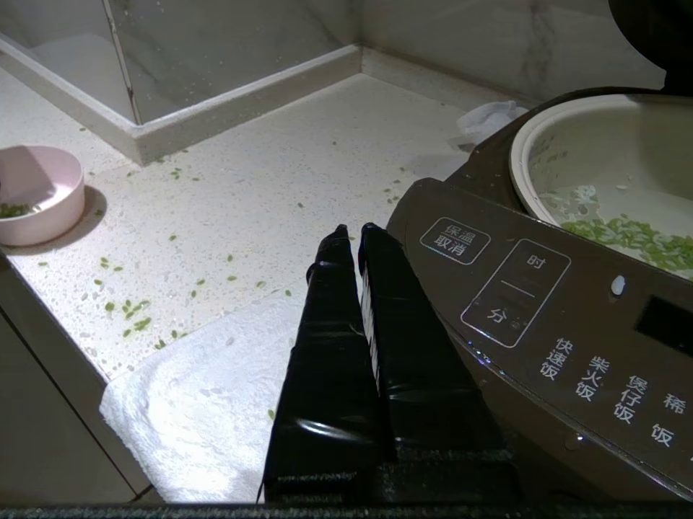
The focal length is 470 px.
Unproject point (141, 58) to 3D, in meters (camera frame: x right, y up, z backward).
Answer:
(-0.218, 0.214, -0.480)

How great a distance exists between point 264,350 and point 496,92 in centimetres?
47.0

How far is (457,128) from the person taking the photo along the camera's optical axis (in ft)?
1.745

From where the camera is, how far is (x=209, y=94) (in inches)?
21.88

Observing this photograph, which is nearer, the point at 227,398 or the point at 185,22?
the point at 227,398

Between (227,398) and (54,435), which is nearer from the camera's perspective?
(227,398)

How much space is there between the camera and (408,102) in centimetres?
58.0

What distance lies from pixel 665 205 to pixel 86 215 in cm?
48.2

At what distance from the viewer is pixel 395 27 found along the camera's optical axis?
688 millimetres

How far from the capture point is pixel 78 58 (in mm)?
533

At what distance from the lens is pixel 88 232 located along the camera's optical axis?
41.1 cm

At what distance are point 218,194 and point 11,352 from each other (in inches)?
14.12

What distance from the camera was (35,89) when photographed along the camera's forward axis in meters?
0.612

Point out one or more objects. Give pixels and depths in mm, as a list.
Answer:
- white towel (201, 404): 296 mm

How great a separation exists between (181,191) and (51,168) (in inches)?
5.37

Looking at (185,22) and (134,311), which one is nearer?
(134,311)

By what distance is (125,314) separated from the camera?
0.348 meters

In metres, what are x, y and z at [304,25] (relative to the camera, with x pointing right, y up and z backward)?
(-0.056, 0.314, -0.619)
